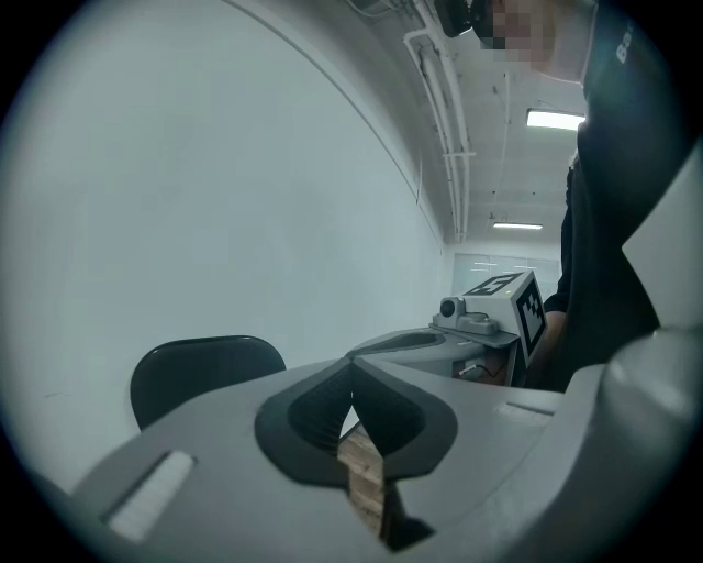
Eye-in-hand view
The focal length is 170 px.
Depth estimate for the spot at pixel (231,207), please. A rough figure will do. It's about 37 centimetres away.
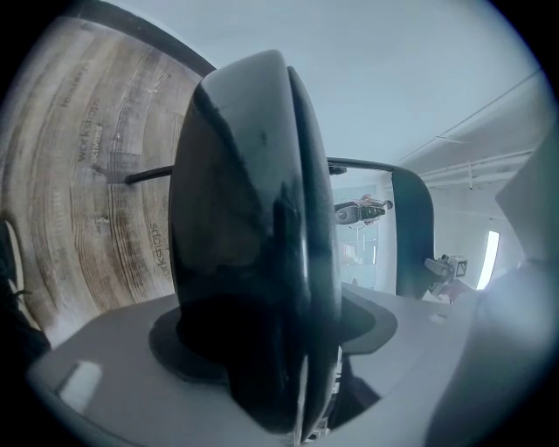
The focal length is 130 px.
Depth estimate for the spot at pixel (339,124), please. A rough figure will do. It's about 102 centimetres away.
